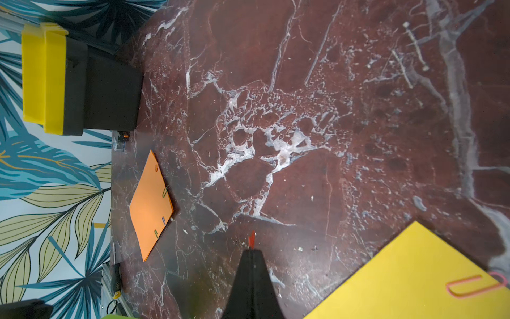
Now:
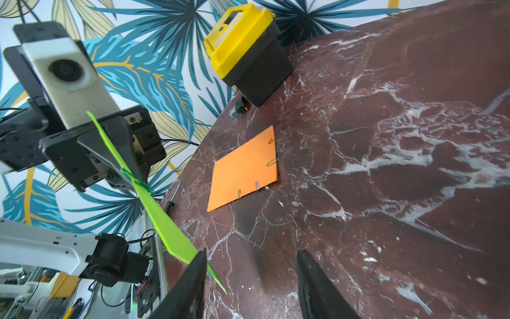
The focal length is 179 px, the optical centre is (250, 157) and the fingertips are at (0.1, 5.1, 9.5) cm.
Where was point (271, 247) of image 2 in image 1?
[193, 276]
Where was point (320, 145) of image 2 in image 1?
[189, 160]
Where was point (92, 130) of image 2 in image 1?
out of view
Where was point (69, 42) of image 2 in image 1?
out of view
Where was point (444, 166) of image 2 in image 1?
[262, 155]
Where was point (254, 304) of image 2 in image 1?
out of view
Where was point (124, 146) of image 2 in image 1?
out of view
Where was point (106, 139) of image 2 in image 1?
out of view
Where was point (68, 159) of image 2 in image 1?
out of view
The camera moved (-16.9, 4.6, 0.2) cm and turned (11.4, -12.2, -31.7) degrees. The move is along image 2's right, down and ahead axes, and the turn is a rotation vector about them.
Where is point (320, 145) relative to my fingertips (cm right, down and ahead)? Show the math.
In image 1: (189, 160)
Lens distortion: small
Corrected for the turn = (189, 160) rotated by (-11.4, 12.2, 31.7) degrees = (225, 172)
Shift in x = 225 - 320 = -95 px
Pixels from centre = 225 - 250 = -25 px
Depth = (focal length · move right - pixels from centre · move ahead) / shift = (179 · (-16.9) - (-25) · 0.2) / (-95) = (-3025.1 - (-5)) / (-95) = -3020.1 / (-95) = 31.8 cm
Right of the camera ≈ 12.5 cm
Down from the camera ≈ -1.9 cm
From the fingertips = (right, down, depth) - fingertips = (12.5, -1.9, 31.8) - (0.1, 5.1, 9.5) = (12.4, -7.0, 22.3) cm
Between the fingers? no
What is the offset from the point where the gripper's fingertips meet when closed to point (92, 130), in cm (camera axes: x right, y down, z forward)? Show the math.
In image 1: out of view, so can't triangulate
Depth by eye ≈ 17.9 cm
Right of the camera ≈ -15.8 cm
Down from the camera ≈ -2.5 cm
From the fingertips = (right, down, depth) - fingertips = (-15.8, -2.5, 17.9) - (0.1, 5.1, 9.5) = (-15.9, -7.6, 8.4) cm
Between the fingers? no
